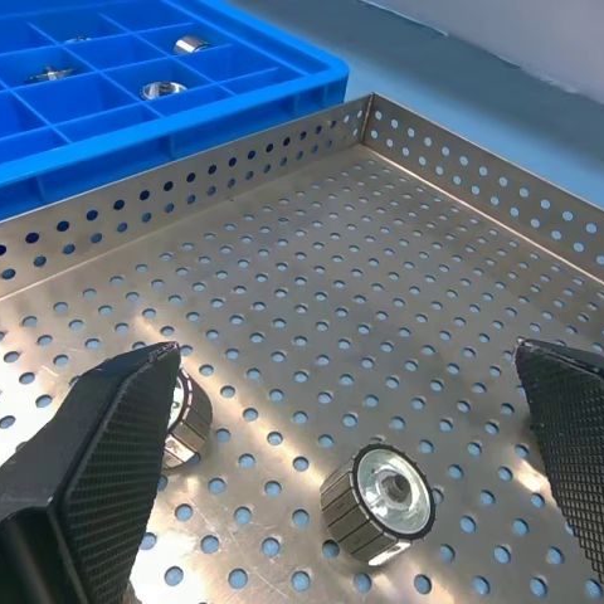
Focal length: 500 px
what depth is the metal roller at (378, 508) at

The depth is 17.4 cm.

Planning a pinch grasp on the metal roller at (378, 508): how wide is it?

Looks like 4.1 cm.

